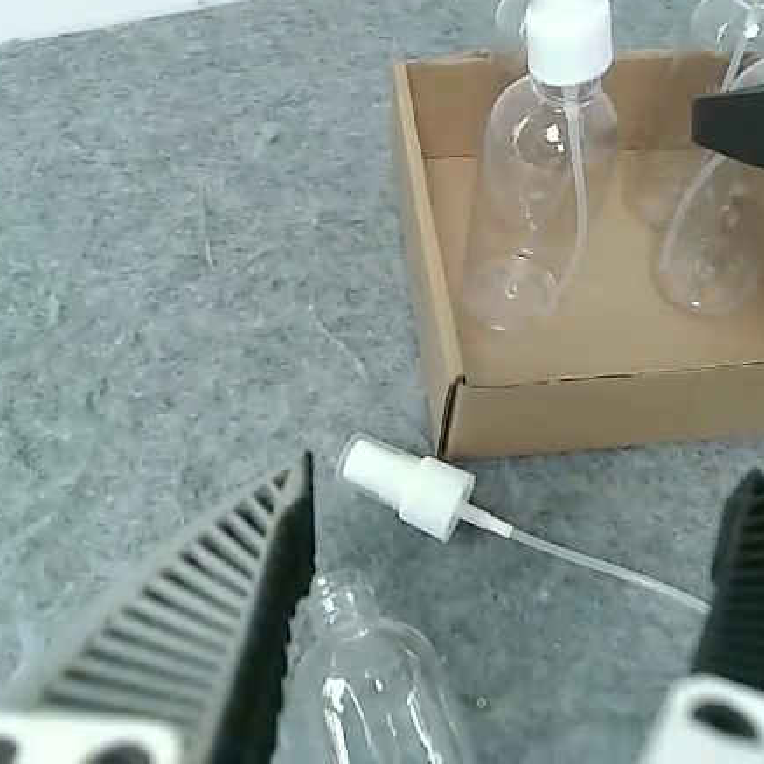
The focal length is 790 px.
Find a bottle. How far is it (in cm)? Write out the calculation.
Location: (549, 151)
Opposite edges: (490, 115), (616, 144)
Apparent size = √((616 - 490)² + (144 - 115)²) = 129 px
Real size ≈ 4.0 cm
Distance from the camera = focal length · real size / apparent size = 790 · 4.0 / 129 = 24.5 cm
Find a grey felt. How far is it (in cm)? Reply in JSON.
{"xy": [70, 369], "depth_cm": 28.9}
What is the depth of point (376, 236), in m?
0.331
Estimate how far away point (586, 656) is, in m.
0.235
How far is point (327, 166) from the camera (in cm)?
35.6
